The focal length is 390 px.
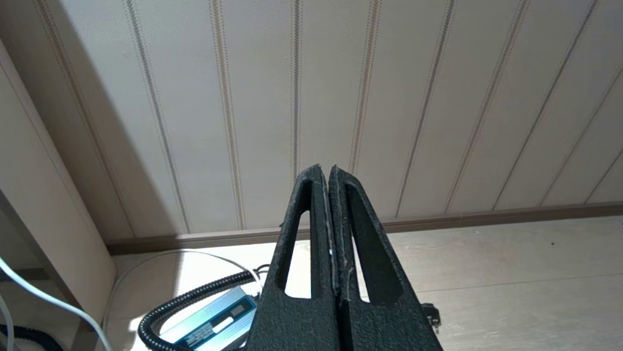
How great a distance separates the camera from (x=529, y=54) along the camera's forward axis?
2.120ft

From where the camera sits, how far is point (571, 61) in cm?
66.1

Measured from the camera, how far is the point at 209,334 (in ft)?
2.312

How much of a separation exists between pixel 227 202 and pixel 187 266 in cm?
17.7

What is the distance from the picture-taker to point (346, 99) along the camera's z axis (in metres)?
0.671

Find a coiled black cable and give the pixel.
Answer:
(151,328)

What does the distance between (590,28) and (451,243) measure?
48.4 cm

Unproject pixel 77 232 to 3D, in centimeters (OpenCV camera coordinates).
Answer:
(-43.5, 10.5, 70.1)

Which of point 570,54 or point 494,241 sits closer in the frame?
point 570,54

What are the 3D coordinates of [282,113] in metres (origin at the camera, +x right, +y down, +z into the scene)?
(-0.052, -0.106, 0.678)

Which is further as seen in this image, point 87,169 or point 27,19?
point 87,169

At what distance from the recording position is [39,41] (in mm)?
568

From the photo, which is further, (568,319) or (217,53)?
(568,319)

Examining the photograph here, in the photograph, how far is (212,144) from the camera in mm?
707

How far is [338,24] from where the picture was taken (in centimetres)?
58.9

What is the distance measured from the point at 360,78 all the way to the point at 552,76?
321 mm

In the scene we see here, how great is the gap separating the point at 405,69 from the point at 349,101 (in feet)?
0.334

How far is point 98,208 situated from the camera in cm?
79.0
